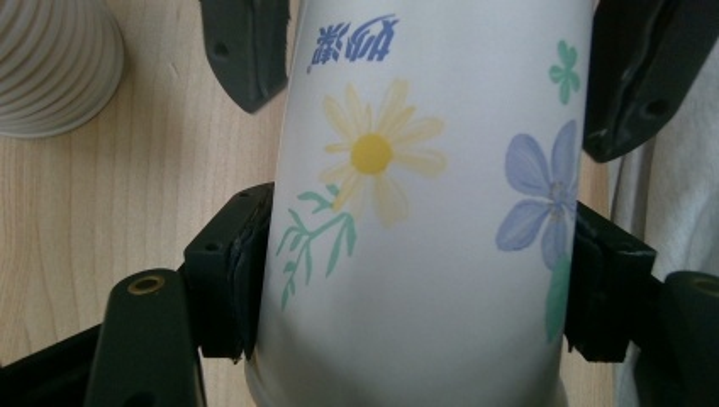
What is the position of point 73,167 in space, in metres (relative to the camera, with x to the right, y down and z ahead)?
(-0.121, -0.016, 0.155)

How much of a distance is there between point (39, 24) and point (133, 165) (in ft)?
0.191

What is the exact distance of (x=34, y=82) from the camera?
4.90 inches

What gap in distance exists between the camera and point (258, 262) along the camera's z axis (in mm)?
68

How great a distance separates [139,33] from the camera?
0.533 ft

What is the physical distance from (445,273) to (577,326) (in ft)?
0.105

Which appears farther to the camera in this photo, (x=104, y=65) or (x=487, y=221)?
(x=104, y=65)

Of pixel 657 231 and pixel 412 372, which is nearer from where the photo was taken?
pixel 412 372

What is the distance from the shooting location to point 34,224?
151 millimetres

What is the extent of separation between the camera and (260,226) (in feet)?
0.232

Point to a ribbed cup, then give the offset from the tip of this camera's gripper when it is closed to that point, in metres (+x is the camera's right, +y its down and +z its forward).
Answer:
[51, 68], offset (-0.116, -0.048, 0.014)

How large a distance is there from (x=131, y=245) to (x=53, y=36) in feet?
0.263

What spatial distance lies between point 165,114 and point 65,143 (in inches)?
1.67

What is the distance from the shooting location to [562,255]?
5.2cm

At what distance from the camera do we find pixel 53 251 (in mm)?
151

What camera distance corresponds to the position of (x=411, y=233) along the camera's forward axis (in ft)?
0.155

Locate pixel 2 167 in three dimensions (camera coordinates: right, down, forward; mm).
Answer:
(-148, -15, 152)

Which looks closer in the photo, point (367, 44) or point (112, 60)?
point (367, 44)
